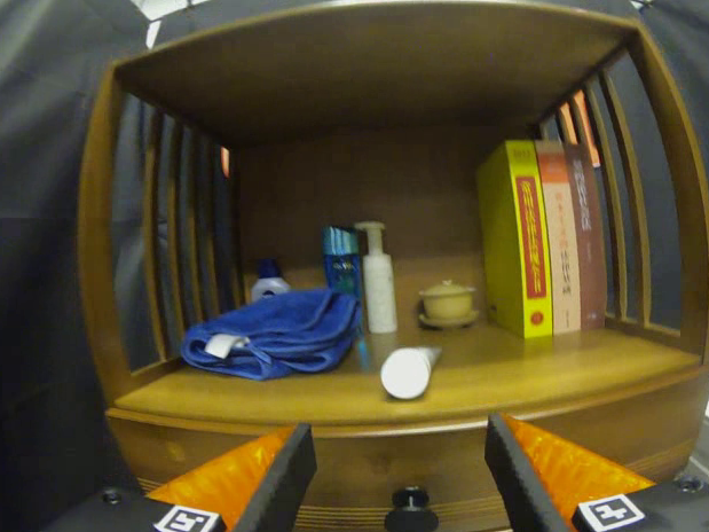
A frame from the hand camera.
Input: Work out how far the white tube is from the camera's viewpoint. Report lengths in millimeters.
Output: 274
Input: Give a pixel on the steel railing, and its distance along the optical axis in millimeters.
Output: Not in the image.
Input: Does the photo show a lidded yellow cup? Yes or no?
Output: Yes.
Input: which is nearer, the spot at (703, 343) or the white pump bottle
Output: spot at (703, 343)
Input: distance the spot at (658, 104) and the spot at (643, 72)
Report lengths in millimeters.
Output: 50
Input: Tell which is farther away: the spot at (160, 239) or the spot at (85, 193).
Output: spot at (160, 239)
